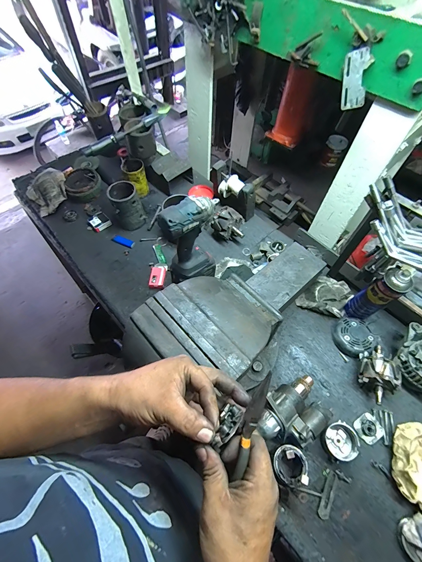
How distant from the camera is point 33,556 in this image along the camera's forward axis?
0.19 metres

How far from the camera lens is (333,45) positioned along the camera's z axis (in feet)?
1.94

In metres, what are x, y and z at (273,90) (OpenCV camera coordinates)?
(0.219, -0.676, 0.929)

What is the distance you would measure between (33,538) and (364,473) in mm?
621

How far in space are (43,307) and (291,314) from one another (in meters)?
1.56

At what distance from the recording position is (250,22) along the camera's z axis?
67.2 centimetres

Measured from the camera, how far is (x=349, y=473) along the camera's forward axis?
555mm

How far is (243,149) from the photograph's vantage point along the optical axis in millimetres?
1360

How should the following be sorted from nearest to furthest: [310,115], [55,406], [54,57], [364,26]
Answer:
1. [55,406]
2. [364,26]
3. [54,57]
4. [310,115]

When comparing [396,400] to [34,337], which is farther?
[34,337]

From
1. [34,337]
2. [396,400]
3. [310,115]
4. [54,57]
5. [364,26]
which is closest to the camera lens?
[364,26]

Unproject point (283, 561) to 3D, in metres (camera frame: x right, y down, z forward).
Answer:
(0.299, 1.151, 1.077)

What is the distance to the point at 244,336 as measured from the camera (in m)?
0.44

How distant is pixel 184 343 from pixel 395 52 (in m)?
0.70

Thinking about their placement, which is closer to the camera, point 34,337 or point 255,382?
point 255,382

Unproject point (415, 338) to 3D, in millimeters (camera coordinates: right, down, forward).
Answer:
(502, 142, 645)

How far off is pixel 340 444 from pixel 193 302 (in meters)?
0.46

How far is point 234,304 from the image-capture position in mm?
493

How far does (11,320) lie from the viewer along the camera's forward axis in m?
1.60

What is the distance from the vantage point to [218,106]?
2.20 metres

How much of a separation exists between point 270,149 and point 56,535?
2515 millimetres

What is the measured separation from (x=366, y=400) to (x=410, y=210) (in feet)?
1.44

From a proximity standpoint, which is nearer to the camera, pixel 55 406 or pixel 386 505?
pixel 55 406
